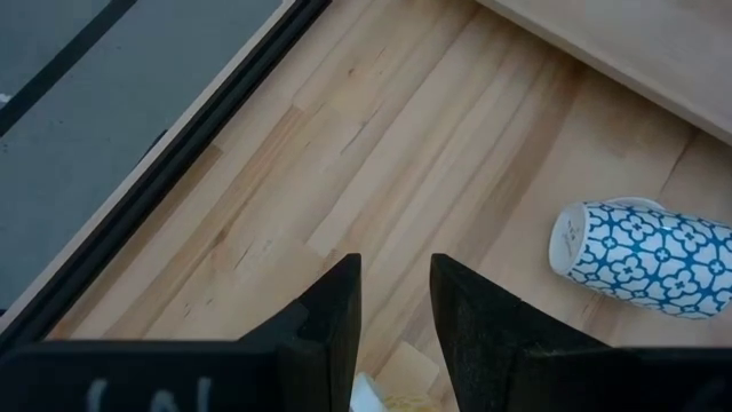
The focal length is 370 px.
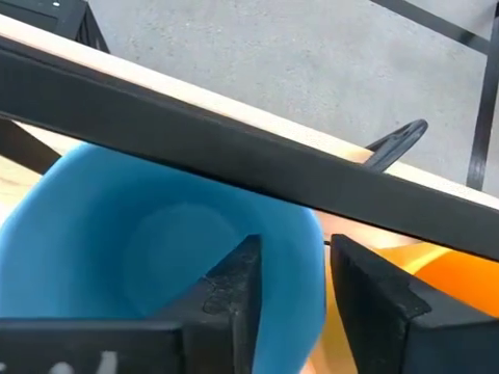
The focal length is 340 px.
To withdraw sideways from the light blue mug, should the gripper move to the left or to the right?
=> right
